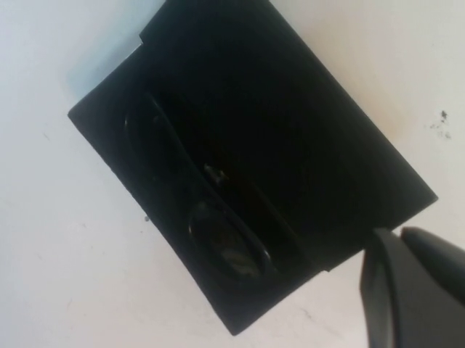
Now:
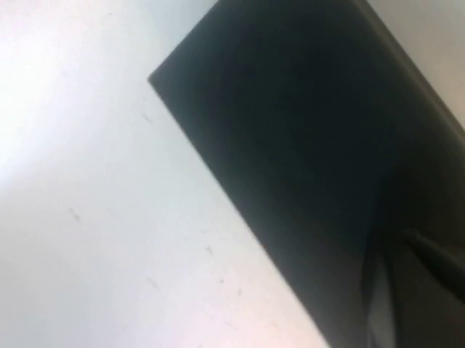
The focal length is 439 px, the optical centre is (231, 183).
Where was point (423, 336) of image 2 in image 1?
on the gripper
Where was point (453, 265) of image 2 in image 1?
on the gripper
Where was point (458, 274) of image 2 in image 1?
on the gripper
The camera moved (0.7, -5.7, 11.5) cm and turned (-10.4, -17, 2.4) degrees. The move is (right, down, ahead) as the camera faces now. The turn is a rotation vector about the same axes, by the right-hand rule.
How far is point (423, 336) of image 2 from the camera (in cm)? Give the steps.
Same point in image 1: it moves with the camera, so can't triangulate
Depth by eye: about 6.4 cm
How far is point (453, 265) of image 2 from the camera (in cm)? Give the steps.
Same point in image 1: it moves with the camera, so can't triangulate
Depth by eye: about 9.4 cm
